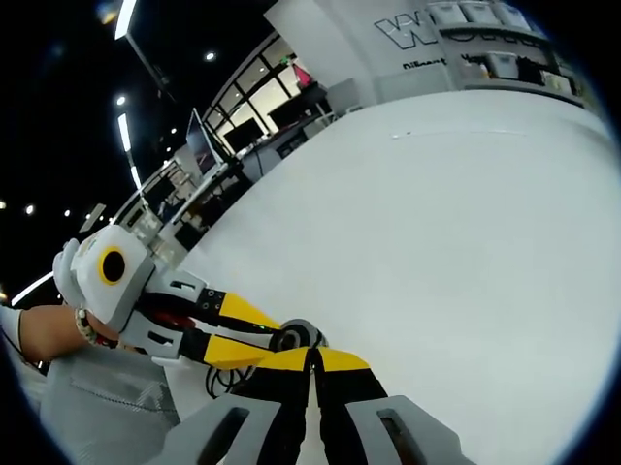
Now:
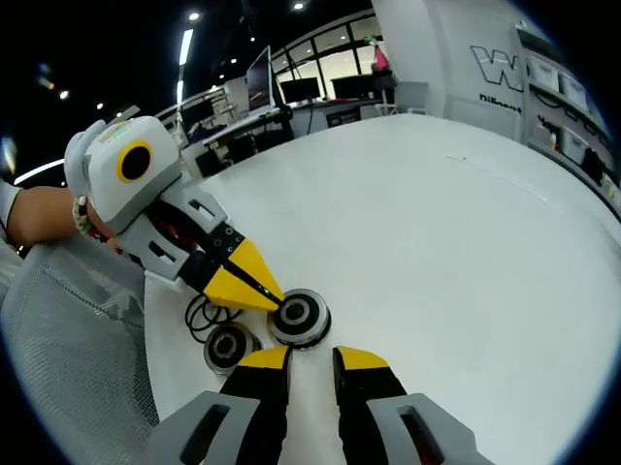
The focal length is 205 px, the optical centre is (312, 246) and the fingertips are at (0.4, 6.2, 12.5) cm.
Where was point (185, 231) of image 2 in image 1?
[176, 310]
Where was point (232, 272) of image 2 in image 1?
[223, 336]
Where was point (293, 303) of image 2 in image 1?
[286, 336]
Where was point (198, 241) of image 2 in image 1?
[190, 313]
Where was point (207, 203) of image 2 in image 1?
[186, 280]
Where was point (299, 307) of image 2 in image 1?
[291, 338]
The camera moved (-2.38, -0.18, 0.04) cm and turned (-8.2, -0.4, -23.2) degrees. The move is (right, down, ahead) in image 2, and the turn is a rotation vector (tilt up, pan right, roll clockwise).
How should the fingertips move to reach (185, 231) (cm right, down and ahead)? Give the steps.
In image 1: (176, 310)
Lens distortion: too large to triangulate
Depth: about 13.4 cm
Right of the camera: about -9.6 cm
Down from the camera: about -1.2 cm
From the fingertips = (right, down, depth) - fingertips = (-9.6, -1.2, 13.4) - (0.4, 6.2, 12.5) = (-10.0, -7.4, 0.9) cm
Between the fingers? no
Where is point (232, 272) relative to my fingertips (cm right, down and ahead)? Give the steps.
In image 1: (223, 336)
Lens distortion: too large to triangulate
Depth: about 13.4 cm
Right of the camera: about -5.6 cm
Down from the camera: about 1.8 cm
From the fingertips = (right, down, depth) - fingertips = (-5.6, 1.8, 13.4) - (0.4, 6.2, 12.5) = (-6.0, -4.4, 0.9) cm
Between the fingers? no
